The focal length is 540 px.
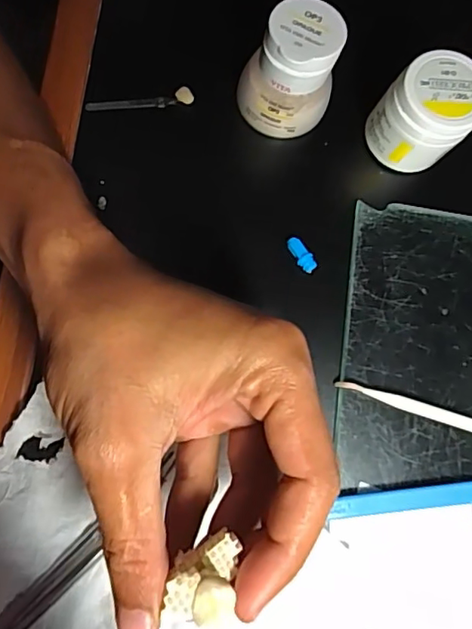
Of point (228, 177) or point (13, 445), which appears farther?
point (228, 177)

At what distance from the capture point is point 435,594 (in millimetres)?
274

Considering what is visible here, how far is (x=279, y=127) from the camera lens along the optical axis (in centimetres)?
27.8

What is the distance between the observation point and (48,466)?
254 millimetres

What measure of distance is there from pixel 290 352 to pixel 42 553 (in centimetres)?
15.7

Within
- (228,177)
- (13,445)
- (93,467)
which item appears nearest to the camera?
(93,467)

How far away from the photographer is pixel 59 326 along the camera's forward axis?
0.602 feet

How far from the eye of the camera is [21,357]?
0.851ft

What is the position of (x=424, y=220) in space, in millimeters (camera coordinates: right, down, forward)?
(100, -53, 291)

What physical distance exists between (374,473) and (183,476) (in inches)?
4.09

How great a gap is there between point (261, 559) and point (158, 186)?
0.21m

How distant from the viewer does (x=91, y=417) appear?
0.17 m

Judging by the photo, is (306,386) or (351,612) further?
(351,612)

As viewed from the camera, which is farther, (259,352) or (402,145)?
(402,145)

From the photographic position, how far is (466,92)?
0.25 metres

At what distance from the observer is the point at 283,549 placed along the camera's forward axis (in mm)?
178

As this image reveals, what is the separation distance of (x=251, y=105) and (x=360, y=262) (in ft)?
0.33

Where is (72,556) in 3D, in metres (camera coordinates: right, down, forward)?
(-0.075, 0.105, 0.256)

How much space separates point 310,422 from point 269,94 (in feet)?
0.55

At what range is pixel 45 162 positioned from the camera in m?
0.21

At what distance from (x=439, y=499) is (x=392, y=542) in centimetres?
2.9

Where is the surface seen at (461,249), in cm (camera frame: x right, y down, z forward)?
(11.7, -3.8, 29.2)

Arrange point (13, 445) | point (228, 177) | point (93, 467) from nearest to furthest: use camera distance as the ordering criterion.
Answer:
point (93, 467) → point (13, 445) → point (228, 177)
